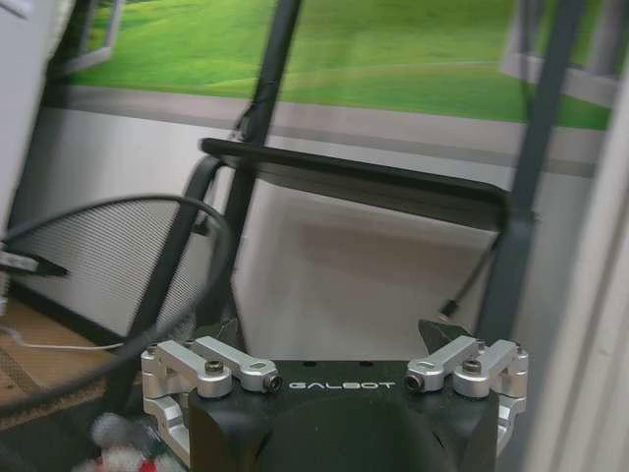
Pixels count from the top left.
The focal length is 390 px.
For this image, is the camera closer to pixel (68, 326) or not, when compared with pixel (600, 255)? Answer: No
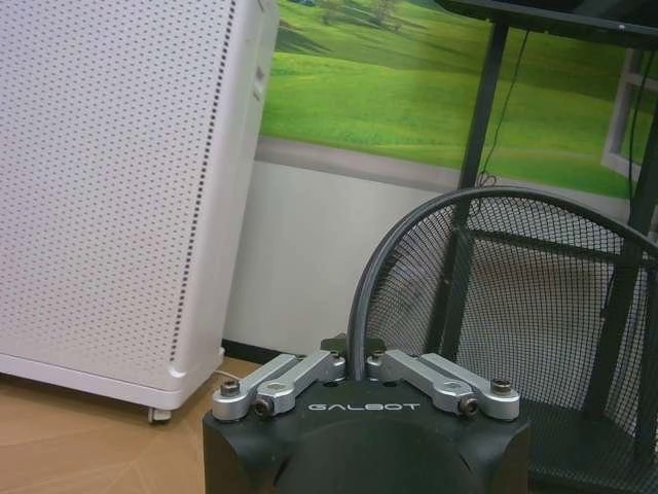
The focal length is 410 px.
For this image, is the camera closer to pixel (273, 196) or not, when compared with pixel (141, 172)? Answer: No
